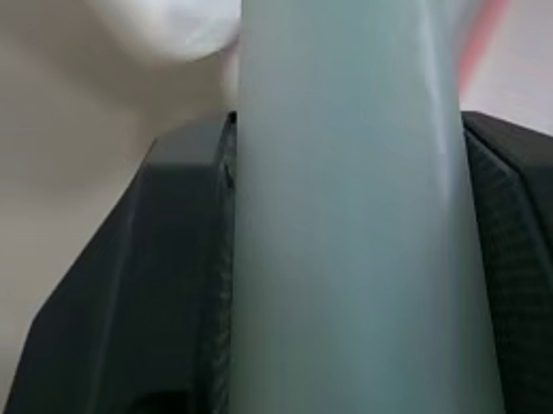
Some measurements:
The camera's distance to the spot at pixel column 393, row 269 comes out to 7.8 centimeters.
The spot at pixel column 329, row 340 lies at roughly 7.7 centimeters from the camera.
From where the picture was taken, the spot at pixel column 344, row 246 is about 8.0 centimeters away.
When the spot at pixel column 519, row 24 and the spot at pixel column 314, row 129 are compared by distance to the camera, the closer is the spot at pixel column 314, row 129.
